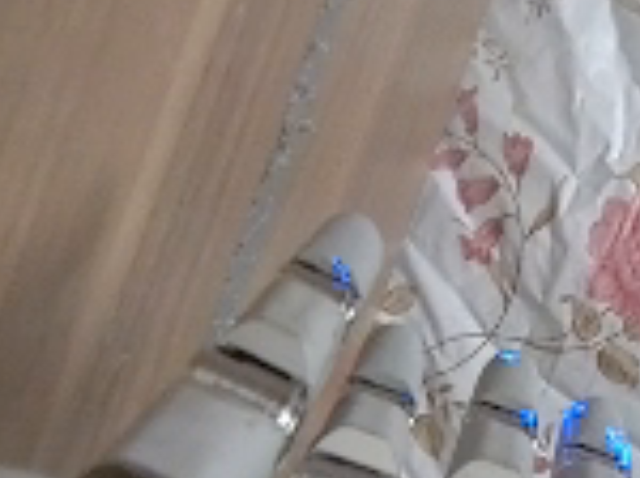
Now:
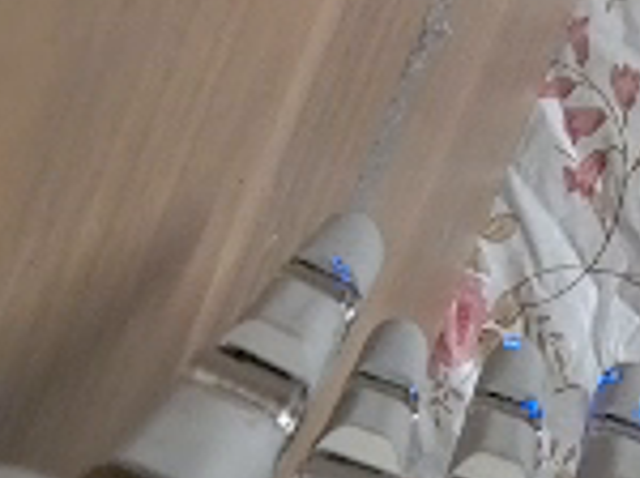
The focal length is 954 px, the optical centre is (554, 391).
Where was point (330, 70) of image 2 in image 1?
[175, 184]
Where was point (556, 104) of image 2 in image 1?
[449, 175]
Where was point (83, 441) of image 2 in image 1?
out of view
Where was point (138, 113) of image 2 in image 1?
out of view
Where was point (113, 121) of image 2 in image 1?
out of view
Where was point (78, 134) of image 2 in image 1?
out of view
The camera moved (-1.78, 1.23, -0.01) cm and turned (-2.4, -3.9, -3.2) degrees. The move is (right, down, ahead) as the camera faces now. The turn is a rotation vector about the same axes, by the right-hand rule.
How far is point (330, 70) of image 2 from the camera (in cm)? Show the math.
In image 1: (175, 184)
Lens distortion: small, but non-square pixels can throw off triangulation
Depth by eye ≈ 23.2 cm
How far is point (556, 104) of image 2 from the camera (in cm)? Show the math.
In image 1: (449, 175)
Lens distortion: small, but non-square pixels can throw off triangulation
Depth by eye ≈ 55.1 cm
